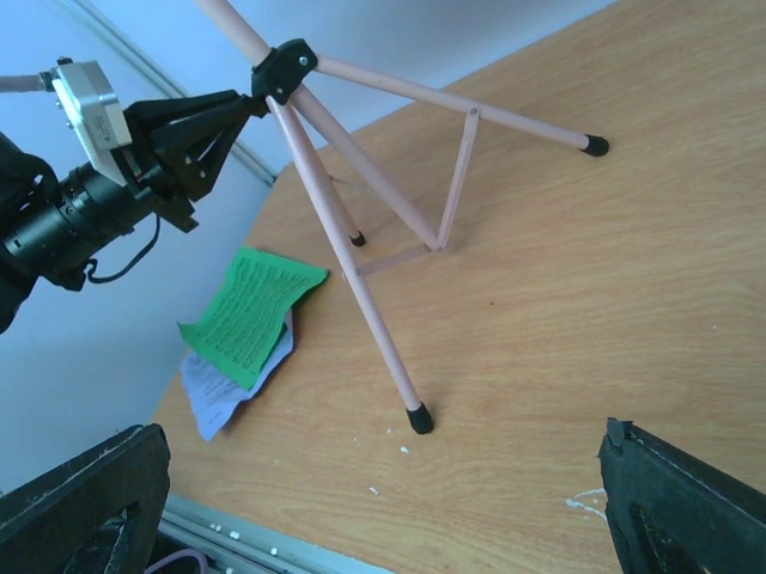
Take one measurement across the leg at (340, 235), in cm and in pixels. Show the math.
Actual size ≈ 29.9 cm
Edges: (283, 107), (428, 431)
Size in pixels = √((428 − 283)² + (431 − 107)²) = 355 px
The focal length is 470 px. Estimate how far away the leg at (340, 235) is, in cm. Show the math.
Depth = focal length × actual size ÷ size in pixels = 470 × 29.9 ÷ 355 = 39.6 cm
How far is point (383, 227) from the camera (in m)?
0.663
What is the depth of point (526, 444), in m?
0.360
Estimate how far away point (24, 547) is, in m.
0.059
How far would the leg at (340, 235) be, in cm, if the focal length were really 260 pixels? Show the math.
Depth = focal length × actual size ÷ size in pixels = 260 × 29.9 ÷ 355 = 21.9 cm
